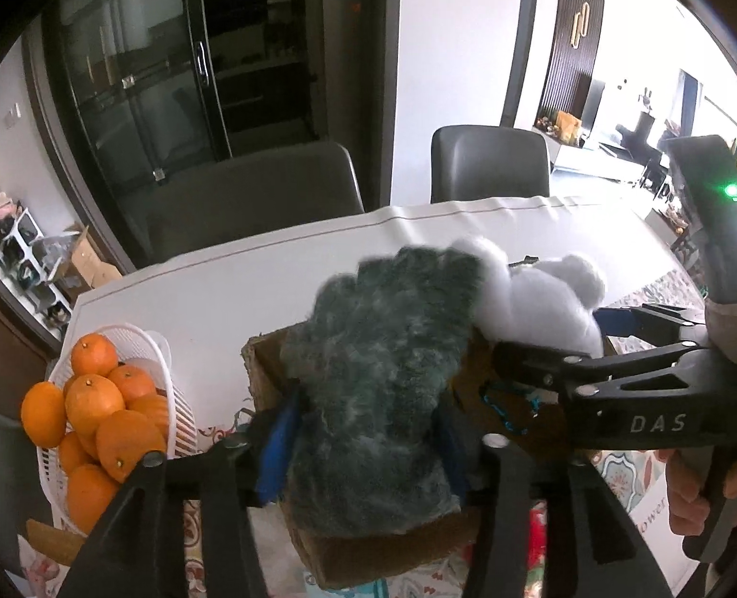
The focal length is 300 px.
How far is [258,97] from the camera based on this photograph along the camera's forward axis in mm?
1262

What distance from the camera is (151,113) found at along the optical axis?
79.5cm

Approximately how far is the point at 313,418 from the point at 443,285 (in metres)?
0.08

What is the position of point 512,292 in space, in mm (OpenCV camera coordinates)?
(68, -4, 127)

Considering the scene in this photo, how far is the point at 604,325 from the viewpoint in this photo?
0.488ft

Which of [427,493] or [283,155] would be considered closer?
[427,493]

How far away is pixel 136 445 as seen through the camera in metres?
0.15

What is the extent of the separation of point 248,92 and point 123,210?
911 millimetres

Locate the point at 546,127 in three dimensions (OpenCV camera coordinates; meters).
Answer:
(1.551, -1.515, 1.891)

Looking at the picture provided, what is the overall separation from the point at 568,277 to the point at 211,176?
47.5 cm

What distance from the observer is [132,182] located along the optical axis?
984 millimetres

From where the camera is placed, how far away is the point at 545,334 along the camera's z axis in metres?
0.12

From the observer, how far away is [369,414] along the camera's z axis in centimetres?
9.8

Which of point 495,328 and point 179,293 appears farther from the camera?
point 179,293

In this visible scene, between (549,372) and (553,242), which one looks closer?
(549,372)

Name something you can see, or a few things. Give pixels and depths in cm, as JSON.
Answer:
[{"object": "dark green fuzzy plush", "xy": [376, 367], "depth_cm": 10.4}, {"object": "open brown cardboard box", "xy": [268, 364], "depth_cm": 17.7}, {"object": "white toy", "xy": [535, 301], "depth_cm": 12.2}]

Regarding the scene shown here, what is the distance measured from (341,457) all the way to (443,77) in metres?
1.40

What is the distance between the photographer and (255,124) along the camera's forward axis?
1383mm
